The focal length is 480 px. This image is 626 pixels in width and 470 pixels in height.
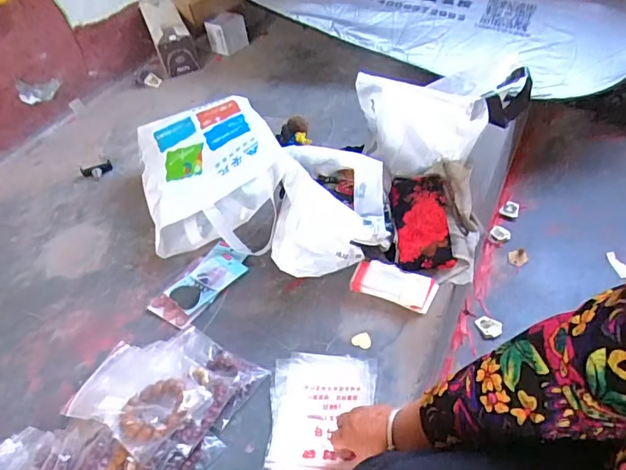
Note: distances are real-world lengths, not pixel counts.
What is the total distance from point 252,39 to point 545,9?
0.938 metres

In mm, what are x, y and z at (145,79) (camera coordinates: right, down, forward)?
(-514, -480, 1504)

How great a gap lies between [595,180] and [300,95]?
0.794 meters

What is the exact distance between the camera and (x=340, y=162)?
0.858 metres

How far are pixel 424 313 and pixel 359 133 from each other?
0.542 metres

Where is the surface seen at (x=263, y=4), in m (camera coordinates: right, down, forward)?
(-0.147, -0.691, 1.445)

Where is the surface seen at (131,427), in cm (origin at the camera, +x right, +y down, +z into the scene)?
(-22.4, 23.9, 60.7)

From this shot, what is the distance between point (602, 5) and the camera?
1.433 m

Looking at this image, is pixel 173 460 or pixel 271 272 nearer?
pixel 173 460

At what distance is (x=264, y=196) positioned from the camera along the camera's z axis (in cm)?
94.2

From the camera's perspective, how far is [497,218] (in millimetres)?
1170

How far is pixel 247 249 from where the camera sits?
922 mm

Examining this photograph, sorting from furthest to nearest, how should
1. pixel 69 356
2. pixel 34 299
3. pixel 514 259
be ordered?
pixel 514 259, pixel 34 299, pixel 69 356

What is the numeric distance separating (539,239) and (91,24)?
1.404 meters

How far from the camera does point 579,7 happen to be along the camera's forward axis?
1.433 metres

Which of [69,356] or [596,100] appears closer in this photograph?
[69,356]

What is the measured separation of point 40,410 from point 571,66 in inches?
54.99

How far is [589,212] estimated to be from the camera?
3.705 ft

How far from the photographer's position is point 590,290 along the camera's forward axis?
1011 mm

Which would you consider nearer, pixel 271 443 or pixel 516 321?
pixel 271 443

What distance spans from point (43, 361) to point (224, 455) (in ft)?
1.209

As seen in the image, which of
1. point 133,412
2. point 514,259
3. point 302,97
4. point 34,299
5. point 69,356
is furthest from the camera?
point 302,97

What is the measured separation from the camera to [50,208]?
113.9 cm
